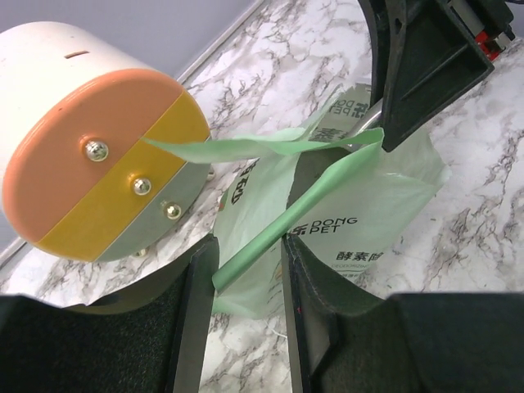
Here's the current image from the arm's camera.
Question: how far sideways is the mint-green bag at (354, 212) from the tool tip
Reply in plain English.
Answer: The lateral offset of the mint-green bag from the gripper fingertips is 68 mm right.

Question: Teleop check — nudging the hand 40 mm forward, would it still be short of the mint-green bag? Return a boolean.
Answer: True

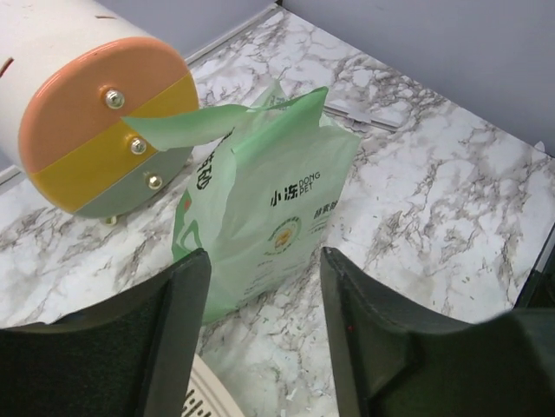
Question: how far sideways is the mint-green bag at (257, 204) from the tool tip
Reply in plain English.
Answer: The lateral offset of the mint-green bag from the gripper fingertips is 11 mm left.

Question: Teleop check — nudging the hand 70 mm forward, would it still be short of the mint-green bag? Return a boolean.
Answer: True

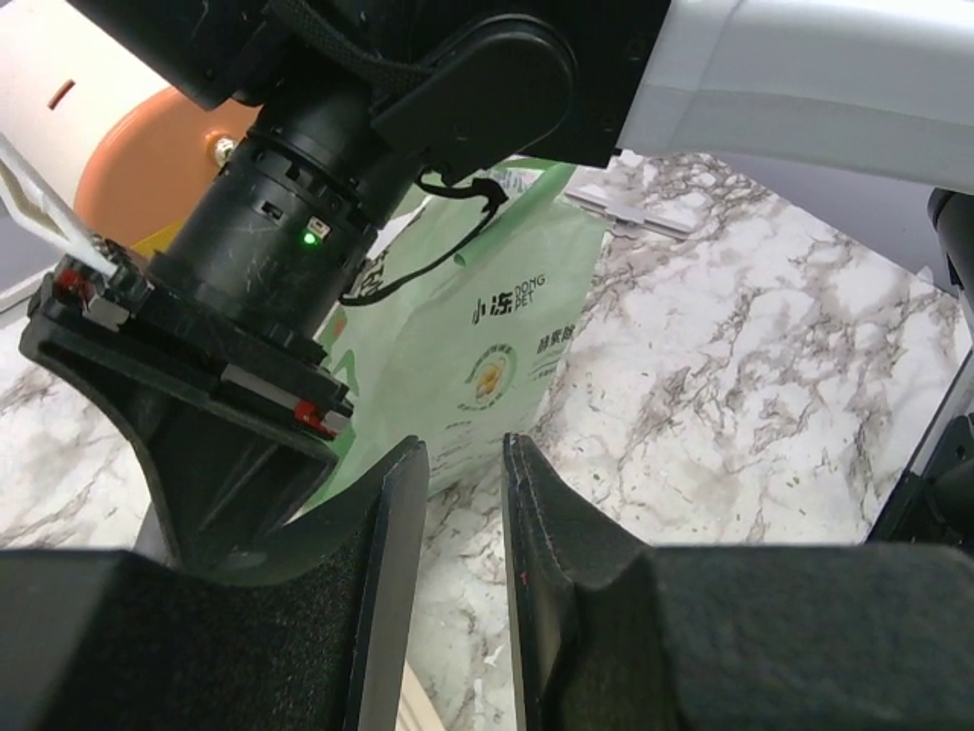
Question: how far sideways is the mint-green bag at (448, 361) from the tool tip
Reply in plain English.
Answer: The lateral offset of the mint-green bag from the gripper fingertips is 16 mm left.

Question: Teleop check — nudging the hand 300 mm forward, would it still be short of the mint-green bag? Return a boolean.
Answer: False

